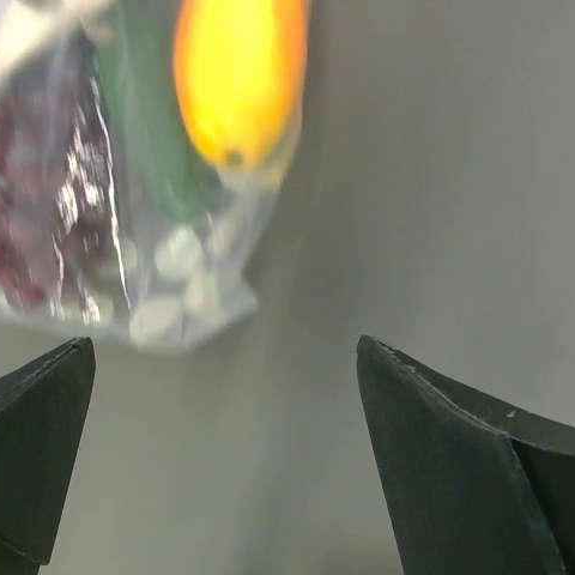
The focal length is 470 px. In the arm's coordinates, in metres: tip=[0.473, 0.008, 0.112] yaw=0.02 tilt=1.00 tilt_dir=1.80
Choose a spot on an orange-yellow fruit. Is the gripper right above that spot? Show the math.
Orange-yellow fruit: pixel (240, 48)
Spot straight below the gripper: (279, 343)
Error right in the image ≈ 0.000 m
Error up in the image ≈ 0.116 m
Image right, in the arm's axes = (cos(yaw), sin(yaw)) = (cos(0.02), sin(0.02)) = (1.000, 0.020)
Image up, in the arm's axes = (-sin(yaw), cos(yaw)) = (-0.020, 1.000)
Move = error right · image right + error up · image up = 0.000 · (1.000, 0.020) + 0.116 · (-0.020, 1.000) = (-0.002, 0.116) m
Target = tip + move = (0.473, 0.008) + (-0.002, 0.116) = (0.471, 0.124) m
Distance to move = √((-0.002)² + 0.116²) = 0.116 m
Lined up (within 0.02 m)? 0.116 ≥ 0.02, so no
